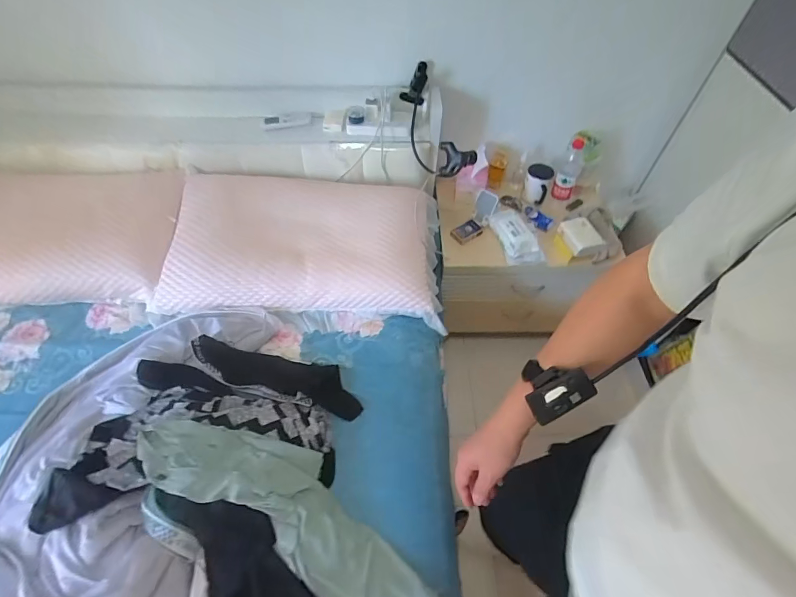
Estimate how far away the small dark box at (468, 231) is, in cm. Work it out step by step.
Endpoints: (453, 239), (480, 224)
Physical size ≈ 9.2 cm
Size in the image = √((480 - 453)² + (239 - 224)²) = 31 px
Focal length ≈ 400 px
Depth = focal length × physical size / size in the image = 400 × 9.2 / 31 = 118.7 cm
